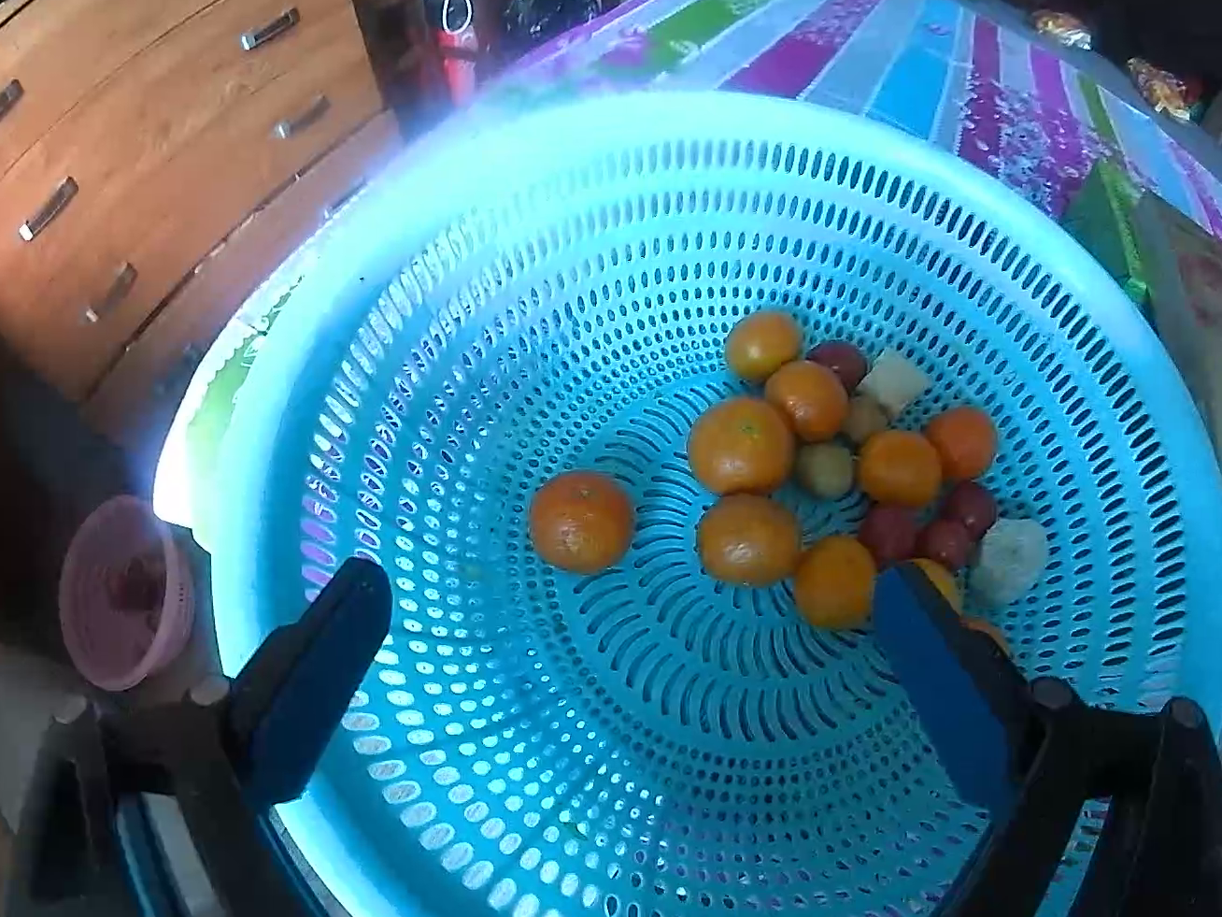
If a tool must reach the orange fruit located at 582,520 from the side facing the dark red round fruit located at 888,533, is that right or left, from the camera's view?
right

Tallying items from right to left across the image, does the orange fruit located at 582,520 get tallied before the dark red round fruit located at 888,533?
no

